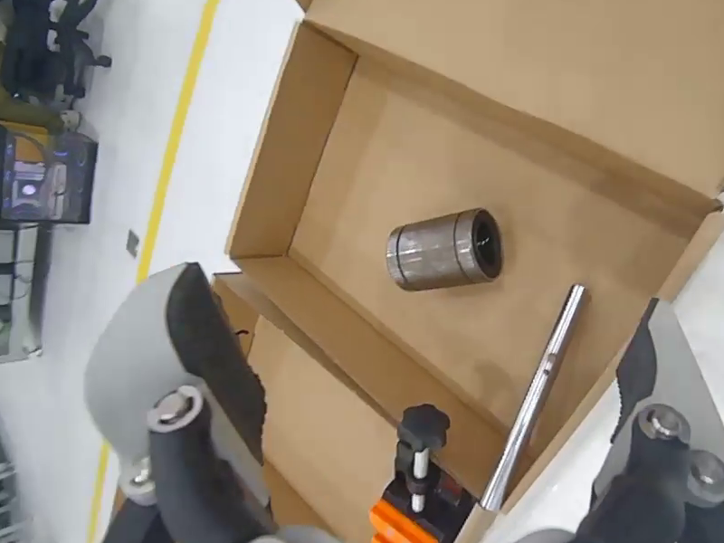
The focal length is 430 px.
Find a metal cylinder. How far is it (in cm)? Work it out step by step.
Location: (443, 248)
Edge pixels: (386, 258), (502, 243)
Size in the image = √((502 - 386)² + (258 - 243)²) = 117 px
Actual size ≈ 8.3 cm
Depth = focal length · actual size / size in the image = 430 · 8.3 / 117 = 30.5 cm
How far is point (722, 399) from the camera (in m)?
0.250
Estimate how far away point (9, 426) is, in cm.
353.4
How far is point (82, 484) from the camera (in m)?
2.679
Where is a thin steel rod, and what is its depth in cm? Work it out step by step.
Location: (533, 393)
Edge pixels: (488, 510), (583, 285)
Size in the image = √((583 - 488)² + (510 - 285)²) = 244 px
Actual size ≈ 15.1 cm
Depth = focal length · actual size / size in the image = 430 · 15.1 / 244 = 26.6 cm
